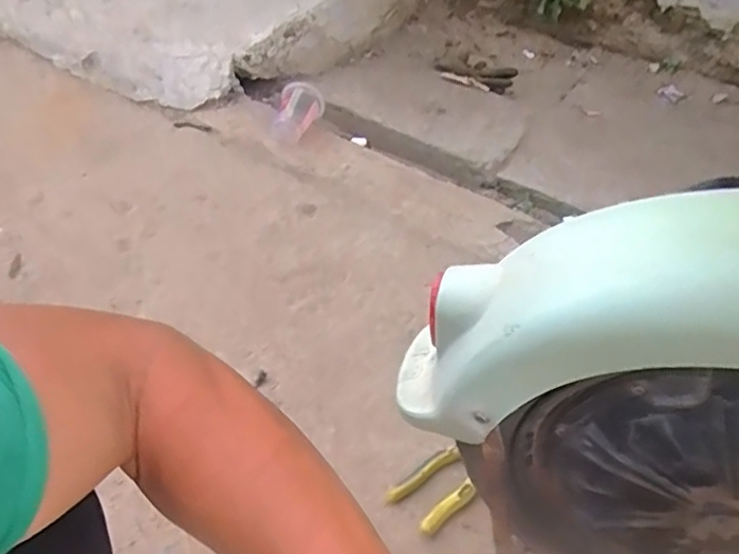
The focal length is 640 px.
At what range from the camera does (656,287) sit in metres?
0.313

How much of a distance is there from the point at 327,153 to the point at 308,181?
0.096 meters

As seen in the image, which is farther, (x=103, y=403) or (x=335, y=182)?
(x=335, y=182)

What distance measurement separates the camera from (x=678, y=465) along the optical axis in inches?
15.15

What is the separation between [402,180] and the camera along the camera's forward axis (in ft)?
3.843

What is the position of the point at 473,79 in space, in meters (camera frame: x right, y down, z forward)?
(0.230, -0.441, 1.439)

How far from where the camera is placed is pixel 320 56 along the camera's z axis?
143.0 cm

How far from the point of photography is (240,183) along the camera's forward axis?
3.717 ft

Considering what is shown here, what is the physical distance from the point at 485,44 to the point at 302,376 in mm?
1132

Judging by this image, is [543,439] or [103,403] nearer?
[103,403]

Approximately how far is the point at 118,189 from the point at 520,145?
30.76 inches

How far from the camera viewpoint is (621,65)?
5.104ft

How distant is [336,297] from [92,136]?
26.04 inches

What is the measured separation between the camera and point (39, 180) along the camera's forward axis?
117.1cm

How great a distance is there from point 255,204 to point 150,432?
81.0 centimetres

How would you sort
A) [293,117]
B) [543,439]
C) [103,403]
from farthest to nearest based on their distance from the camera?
[293,117] → [543,439] → [103,403]

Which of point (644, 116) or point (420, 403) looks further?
point (644, 116)

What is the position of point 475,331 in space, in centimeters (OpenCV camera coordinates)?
(6.4, 3.3, 39.5)

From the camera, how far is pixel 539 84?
4.913 ft

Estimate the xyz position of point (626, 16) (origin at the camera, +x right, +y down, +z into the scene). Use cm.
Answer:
(60.2, -61.3, 153.4)

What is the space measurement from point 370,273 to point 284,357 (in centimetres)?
21.2

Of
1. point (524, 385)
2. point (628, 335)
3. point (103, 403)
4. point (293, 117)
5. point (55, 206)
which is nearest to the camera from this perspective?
point (103, 403)

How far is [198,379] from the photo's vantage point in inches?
12.66
